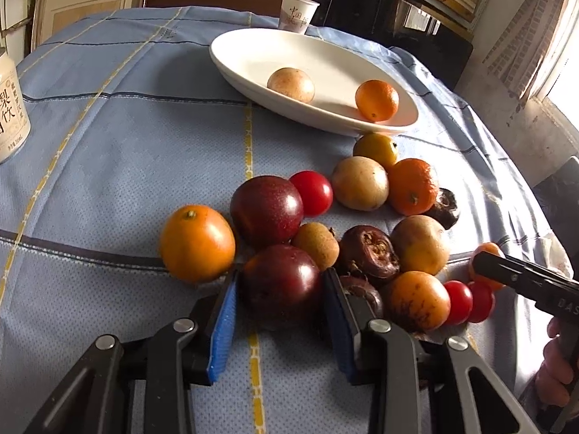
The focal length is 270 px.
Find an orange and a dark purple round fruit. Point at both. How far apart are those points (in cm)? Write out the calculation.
Orange: at (197, 242), depth ≈ 10.9 cm
Dark purple round fruit: at (280, 286), depth ≈ 10.8 cm
Offset in the image plane ≈ 4.0 cm
Depth offset = 10.9 - 10.8 = 0.1 cm
Straight-line distance = √(offset in the image plane² + depth offset²) = √(4.0² + 0.1²) = 4.0 cm
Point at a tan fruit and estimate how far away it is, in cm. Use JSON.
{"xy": [291, 84], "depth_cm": 22.0}
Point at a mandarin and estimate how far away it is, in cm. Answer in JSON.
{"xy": [375, 99], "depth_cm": 24.1}
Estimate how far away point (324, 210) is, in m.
0.17
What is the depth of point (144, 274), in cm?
12.5
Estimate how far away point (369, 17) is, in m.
0.99
